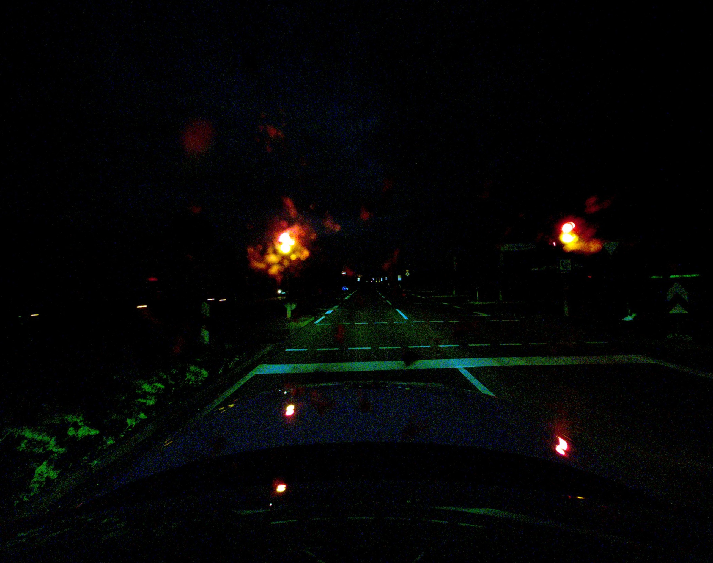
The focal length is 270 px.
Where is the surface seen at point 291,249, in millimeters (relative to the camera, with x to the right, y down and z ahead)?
(-2857, -1234, 10925)

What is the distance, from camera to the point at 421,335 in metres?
7.29

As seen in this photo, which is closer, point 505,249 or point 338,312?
point 338,312

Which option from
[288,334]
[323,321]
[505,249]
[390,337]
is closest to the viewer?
[390,337]

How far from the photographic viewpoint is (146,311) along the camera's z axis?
1172cm

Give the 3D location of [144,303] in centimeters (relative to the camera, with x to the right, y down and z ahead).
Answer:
(-967, 102, 1188)

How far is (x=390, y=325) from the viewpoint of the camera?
909 cm

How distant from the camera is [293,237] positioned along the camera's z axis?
10966mm

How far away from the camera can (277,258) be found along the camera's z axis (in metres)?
10.9

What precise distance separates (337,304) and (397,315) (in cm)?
750

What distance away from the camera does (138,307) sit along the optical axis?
37.9 ft

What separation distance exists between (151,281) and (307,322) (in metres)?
7.30

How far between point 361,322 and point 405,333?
102 inches

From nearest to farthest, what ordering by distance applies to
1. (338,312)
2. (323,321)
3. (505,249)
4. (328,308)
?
(323,321)
(338,312)
(328,308)
(505,249)

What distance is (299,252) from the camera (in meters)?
11.0

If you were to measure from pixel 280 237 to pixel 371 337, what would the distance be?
5.73 metres

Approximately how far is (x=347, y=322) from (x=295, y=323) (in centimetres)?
188

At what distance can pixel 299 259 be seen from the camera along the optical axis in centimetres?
1104

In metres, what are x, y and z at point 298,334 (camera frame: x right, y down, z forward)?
(-1.85, 1.58, 7.82)

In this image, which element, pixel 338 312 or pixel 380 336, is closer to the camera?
pixel 380 336

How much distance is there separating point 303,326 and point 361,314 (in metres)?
3.77

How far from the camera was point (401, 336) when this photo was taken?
7.22 m

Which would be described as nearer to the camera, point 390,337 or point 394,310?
point 390,337
